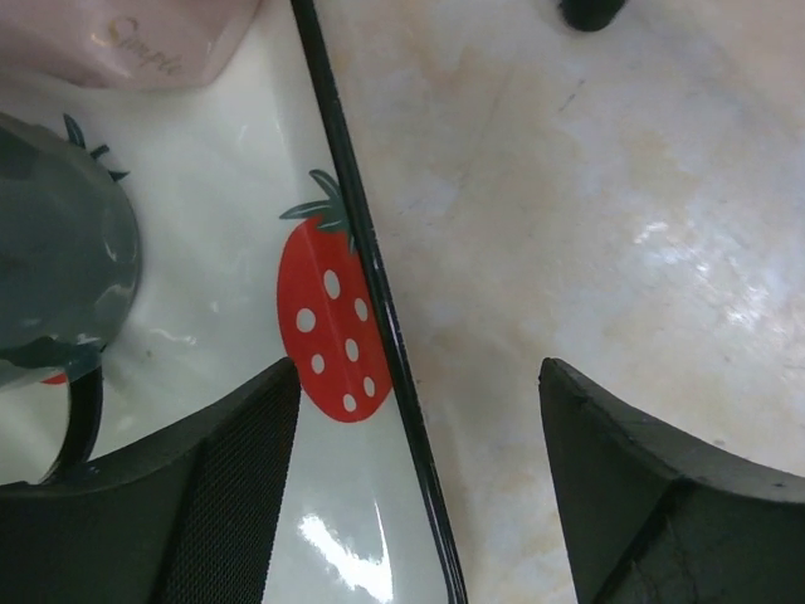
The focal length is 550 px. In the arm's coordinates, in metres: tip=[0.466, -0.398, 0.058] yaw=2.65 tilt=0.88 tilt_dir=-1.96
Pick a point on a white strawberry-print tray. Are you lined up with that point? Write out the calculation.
White strawberry-print tray: at (219, 147)
Where the gripper would land if it went straight down: (430, 360)
Error right in the image ≈ -0.070 m
Error up in the image ≈ 0.071 m
Image right, in the arm's axes = (cos(yaw), sin(yaw)) = (cos(2.65), sin(2.65)) = (-0.882, 0.472)
Image up, in the arm's axes = (-sin(yaw), cos(yaw)) = (-0.472, -0.882)
Move = error right × image right + error up × image up = -0.070 × (-0.882, 0.472) + 0.071 × (-0.472, -0.882) = (0.028, -0.096) m
Goal = tip + move = (0.466, -0.398) + (0.028, -0.096) = (0.494, -0.494) m
Length of the move = √(0.028² + (-0.096)²) = 0.100 m
Lined up (within 0.02 m)? 0.100 ≥ 0.02, so no
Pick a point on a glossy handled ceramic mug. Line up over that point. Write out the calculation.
Glossy handled ceramic mug: at (8, 248)
Where the gripper would land if it went straight down: (430, 360)
Error right in the image ≈ -0.098 m
Error up in the image ≈ 0.033 m
Image right, in the arm's axes = (cos(yaw), sin(yaw)) = (cos(2.65), sin(2.65)) = (-0.882, 0.472)
Image up, in the arm's axes = (-sin(yaw), cos(yaw)) = (-0.472, -0.882)
Move = error right × image right + error up × image up = -0.098 × (-0.882, 0.472) + 0.033 × (-0.472, -0.882) = (0.071, -0.075) m
Goal = tip + move = (0.466, -0.398) + (0.071, -0.075) = (0.537, -0.473) m
Length of the move = √(0.071² + (-0.075)²) = 0.103 m
Lined up before moving (within 0.02 m)? 0.103 ≥ 0.02, so no
